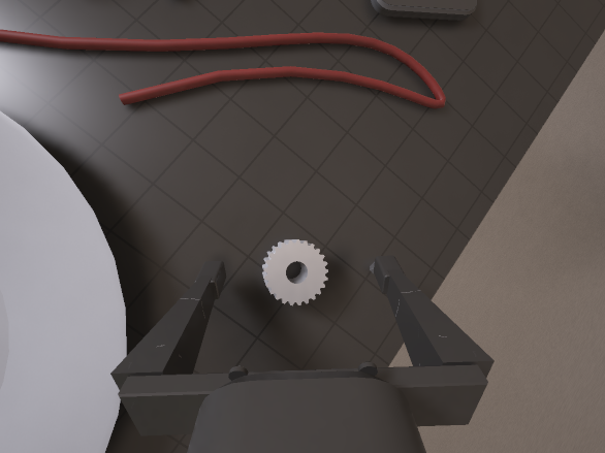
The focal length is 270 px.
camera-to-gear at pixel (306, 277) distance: 145 mm
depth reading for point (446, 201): 183 mm
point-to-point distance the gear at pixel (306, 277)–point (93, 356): 105 mm
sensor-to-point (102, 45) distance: 140 mm
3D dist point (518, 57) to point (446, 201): 126 mm
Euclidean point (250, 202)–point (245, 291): 51 mm
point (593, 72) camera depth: 1083 mm
